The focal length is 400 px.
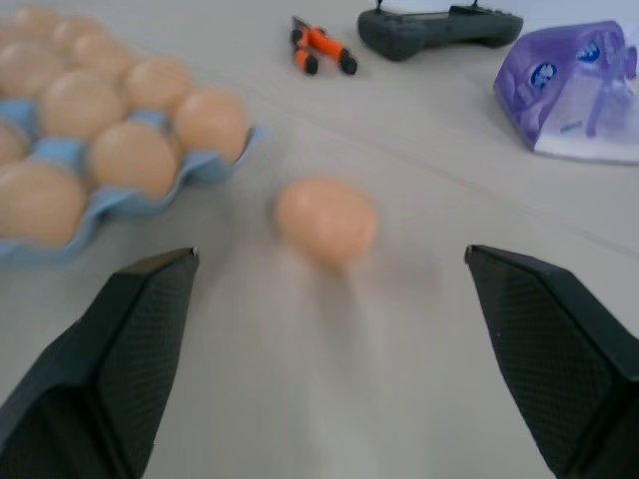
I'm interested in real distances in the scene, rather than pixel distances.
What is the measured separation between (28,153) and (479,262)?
0.209m

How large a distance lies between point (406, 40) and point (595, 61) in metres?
0.165

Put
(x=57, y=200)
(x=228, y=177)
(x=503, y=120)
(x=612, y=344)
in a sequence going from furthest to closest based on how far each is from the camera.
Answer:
(x=503, y=120) > (x=228, y=177) > (x=57, y=200) > (x=612, y=344)

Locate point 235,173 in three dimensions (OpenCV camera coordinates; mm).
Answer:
(-47, -39, 236)

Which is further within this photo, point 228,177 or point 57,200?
point 228,177

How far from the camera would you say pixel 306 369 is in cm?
15.1

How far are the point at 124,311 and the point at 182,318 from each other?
0.082ft

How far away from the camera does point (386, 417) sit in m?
0.137

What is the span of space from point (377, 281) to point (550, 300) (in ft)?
0.374

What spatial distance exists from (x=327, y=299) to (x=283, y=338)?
2.7 cm

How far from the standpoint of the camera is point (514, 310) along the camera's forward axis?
0.081 metres

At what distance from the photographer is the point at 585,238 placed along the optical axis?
0.221 metres

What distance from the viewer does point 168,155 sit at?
19.1cm

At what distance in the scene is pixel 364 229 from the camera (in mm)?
177

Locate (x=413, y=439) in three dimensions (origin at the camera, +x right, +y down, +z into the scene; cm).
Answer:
(3.3, 6.7, 13.1)

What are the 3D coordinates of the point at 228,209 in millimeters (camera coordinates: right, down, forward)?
(-47, -16, 217)

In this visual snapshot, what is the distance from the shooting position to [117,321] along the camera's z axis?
6.3 cm

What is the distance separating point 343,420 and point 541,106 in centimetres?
27.6

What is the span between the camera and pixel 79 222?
171 mm

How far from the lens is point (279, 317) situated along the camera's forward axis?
0.167 metres

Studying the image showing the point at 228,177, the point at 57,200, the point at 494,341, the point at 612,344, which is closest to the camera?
the point at 612,344

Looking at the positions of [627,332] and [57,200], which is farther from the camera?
[57,200]

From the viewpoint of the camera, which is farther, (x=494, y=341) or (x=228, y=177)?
(x=228, y=177)
